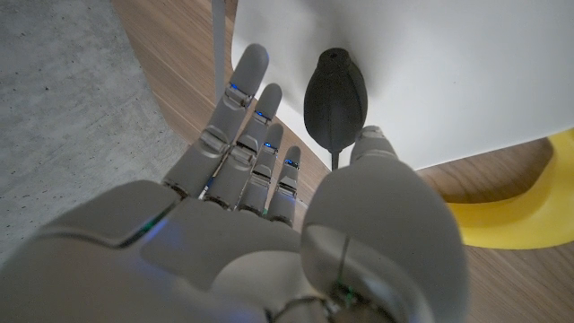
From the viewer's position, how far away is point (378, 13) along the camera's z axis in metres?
0.129

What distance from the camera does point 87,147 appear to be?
1.547 feet

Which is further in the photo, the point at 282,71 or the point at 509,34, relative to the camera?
the point at 282,71

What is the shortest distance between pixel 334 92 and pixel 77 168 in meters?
0.638

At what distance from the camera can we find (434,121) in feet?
0.498

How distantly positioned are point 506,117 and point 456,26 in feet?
0.207

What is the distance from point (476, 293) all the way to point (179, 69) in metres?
0.585

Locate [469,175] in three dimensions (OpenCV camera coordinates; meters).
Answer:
(0.167, 0.008, 0.178)

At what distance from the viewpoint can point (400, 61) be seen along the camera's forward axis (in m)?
0.139

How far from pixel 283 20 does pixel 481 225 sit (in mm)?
235

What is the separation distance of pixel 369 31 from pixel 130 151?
0.707 m

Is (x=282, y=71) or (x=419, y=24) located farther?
(x=282, y=71)

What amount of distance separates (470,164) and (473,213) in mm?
45

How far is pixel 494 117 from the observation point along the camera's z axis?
128 millimetres

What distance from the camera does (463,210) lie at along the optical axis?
0.193 metres

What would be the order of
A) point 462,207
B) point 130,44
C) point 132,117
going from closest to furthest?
point 462,207 → point 130,44 → point 132,117

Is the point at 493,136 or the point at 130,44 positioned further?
the point at 130,44

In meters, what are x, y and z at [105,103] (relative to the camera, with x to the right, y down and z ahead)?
(-0.392, -0.128, 0.439)

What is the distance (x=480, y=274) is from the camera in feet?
0.866

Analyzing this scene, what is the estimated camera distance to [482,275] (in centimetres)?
26.4

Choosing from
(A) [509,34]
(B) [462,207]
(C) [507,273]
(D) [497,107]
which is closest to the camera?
(A) [509,34]

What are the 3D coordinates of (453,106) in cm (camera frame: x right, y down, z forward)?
(11.8, -3.8, 13.8)

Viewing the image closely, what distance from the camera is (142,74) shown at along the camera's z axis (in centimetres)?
47.2
